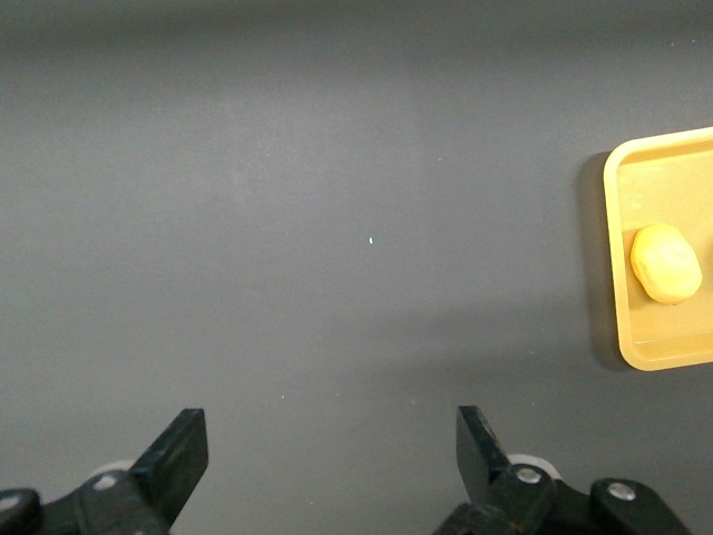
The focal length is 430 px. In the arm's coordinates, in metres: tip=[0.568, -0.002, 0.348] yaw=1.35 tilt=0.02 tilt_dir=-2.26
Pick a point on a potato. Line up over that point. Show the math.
Potato: at (666, 262)
Going straight down, the gripper lands at: (356, 300)
Error right in the image ≈ 0.323 m
Error up in the image ≈ 0.044 m
Image right, in the arm's axes = (cos(yaw), sin(yaw)) = (cos(1.35), sin(1.35)) = (0.219, 0.976)
Image up, in the arm's axes = (-sin(yaw), cos(yaw)) = (-0.976, 0.219)
Move = error right * image right + error up * image up = 0.323 * (0.219, 0.976) + 0.044 * (-0.976, 0.219) = (0.028, 0.325) m
Target = tip + move = (0.568, -0.002) + (0.028, 0.325) = (0.596, 0.323) m
Length of the move = sqrt(0.028^2 + 0.325^2) = 0.326 m
Lined up before the move (within 0.02 m)? 0.326 >= 0.02, so no
